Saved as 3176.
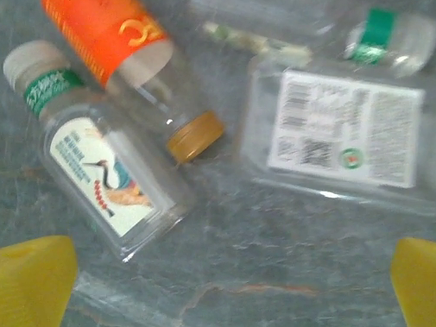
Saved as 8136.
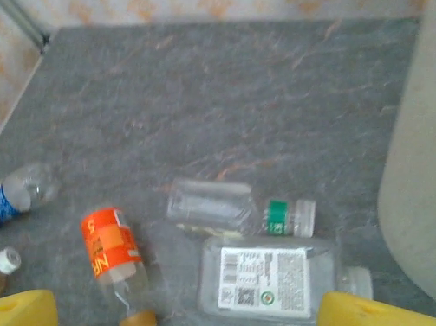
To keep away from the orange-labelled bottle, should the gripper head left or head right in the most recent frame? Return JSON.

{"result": "right"}

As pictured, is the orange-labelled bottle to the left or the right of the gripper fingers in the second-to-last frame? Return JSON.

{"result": "left"}

